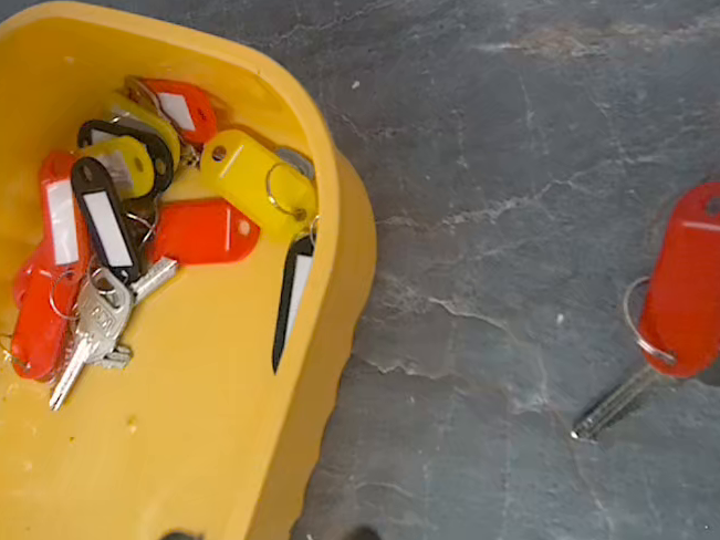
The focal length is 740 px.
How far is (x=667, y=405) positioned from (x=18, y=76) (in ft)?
0.757

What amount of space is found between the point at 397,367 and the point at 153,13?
0.556 ft

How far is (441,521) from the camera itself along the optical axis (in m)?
0.236

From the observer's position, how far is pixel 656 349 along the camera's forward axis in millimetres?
208

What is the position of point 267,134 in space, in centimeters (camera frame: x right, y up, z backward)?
(-3.4, 4.6, -25.9)

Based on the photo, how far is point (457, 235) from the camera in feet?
0.793

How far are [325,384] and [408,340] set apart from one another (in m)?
0.035

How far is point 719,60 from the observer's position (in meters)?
0.220

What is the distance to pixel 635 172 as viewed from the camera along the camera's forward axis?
0.739 ft

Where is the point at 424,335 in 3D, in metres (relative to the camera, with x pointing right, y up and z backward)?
(0.018, -0.017, -0.243)

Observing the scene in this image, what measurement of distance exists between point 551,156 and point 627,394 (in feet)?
0.214

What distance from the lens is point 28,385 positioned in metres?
0.293

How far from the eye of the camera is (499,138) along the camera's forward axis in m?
0.240

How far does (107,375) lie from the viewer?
281 millimetres

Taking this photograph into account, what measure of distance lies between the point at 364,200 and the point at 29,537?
0.588 ft

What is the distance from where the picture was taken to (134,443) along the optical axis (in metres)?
0.273

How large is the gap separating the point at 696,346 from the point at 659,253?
0.026m

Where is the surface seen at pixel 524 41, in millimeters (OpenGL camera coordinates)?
(52, 70, -240)

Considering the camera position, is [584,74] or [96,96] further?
[96,96]
